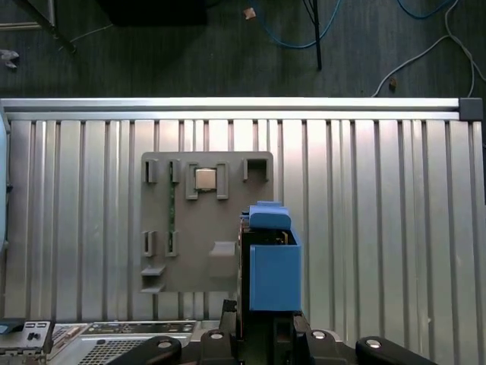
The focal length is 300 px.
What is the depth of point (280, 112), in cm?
48.7
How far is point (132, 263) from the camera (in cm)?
46.9
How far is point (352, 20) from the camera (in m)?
1.347
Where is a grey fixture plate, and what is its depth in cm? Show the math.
Position in the image: (190, 250)
Endpoints: (206, 152), (206, 290)
Span in pixels = 290 - 152 = 138 px
Physical span ≈ 21.4 cm
Depth = focal length × physical span / span in pixels = 300 × 21.4 / 138 = 46.5 cm
